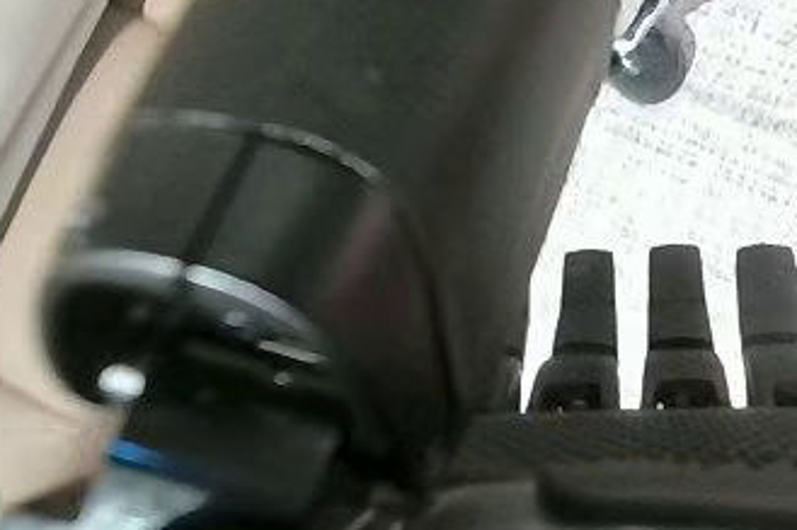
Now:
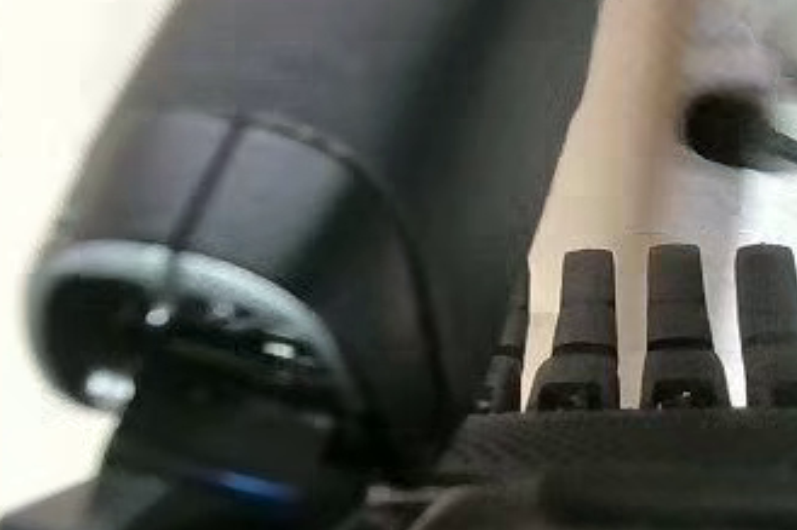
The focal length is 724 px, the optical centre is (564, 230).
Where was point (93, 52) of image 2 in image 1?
out of view
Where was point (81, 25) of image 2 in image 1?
out of view
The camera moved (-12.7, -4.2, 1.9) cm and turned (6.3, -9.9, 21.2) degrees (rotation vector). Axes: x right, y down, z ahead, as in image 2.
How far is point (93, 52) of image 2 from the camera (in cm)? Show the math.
Same point in image 1: out of view, so can't triangulate
Estimated depth ~ 33.1 cm
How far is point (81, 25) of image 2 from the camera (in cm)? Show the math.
Same point in image 1: out of view, so can't triangulate
Estimated depth ~ 33.0 cm
